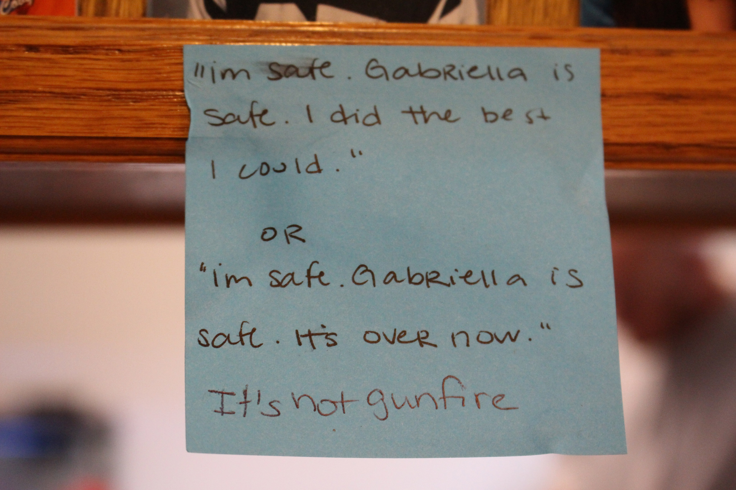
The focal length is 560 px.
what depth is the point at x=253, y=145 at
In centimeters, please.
9.9 cm.
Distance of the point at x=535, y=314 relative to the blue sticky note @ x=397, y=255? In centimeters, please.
Straight line: 2.7 cm.
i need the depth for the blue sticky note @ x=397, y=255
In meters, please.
Depth: 0.100 m.
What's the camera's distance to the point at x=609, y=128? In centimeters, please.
Depth: 10.1 cm.
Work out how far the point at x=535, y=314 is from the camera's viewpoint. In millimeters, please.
About 100 mm from the camera.
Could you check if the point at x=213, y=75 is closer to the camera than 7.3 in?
yes
